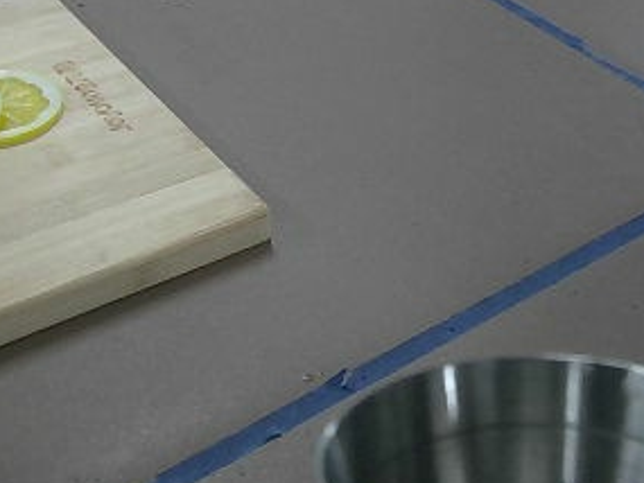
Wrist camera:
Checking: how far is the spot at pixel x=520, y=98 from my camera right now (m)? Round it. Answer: About 0.54 meters
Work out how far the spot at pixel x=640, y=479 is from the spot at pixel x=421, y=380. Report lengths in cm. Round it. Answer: About 3 centimeters
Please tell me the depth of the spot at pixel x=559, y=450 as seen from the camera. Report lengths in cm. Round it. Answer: About 13 centimeters
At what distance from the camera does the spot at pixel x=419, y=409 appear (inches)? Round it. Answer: About 5 inches
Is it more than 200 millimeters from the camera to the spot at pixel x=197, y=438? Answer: Yes
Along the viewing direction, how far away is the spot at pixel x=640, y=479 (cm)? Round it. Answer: About 13 centimeters
